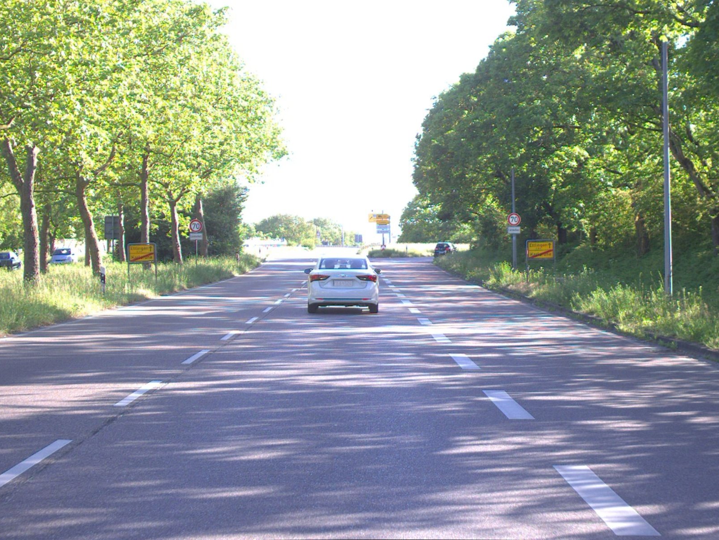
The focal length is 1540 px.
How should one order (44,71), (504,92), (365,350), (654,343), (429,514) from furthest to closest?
(504,92) → (44,71) → (654,343) → (365,350) → (429,514)

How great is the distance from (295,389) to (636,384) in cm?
440

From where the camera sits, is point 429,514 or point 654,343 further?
point 654,343

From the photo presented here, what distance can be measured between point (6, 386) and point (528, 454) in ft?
27.2

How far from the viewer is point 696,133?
141 feet

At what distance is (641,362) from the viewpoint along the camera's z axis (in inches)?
904

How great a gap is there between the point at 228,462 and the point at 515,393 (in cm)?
666

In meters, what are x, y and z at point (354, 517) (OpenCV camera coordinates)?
(-0.03, 1.49, 9.35)

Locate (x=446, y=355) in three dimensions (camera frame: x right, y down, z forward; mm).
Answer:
(1383, 1363, 24635)

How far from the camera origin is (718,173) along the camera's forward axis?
40736 millimetres

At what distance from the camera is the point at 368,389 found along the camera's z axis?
60.3 ft

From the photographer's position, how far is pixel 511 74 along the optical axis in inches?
2431

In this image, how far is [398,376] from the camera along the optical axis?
20511 millimetres

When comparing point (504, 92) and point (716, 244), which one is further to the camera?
point (504, 92)

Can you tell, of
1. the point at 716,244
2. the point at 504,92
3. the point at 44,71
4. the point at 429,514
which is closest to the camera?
the point at 429,514

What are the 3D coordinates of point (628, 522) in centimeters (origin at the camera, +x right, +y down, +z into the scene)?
(162, 151, 925)

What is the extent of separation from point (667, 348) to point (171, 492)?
17.8 meters

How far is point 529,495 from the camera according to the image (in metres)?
10.1

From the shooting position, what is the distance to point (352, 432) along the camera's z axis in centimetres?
1383

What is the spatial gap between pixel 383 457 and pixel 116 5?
24979 millimetres

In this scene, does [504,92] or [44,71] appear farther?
[504,92]

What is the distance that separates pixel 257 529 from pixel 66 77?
102ft

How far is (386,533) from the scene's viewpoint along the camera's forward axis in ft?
28.9
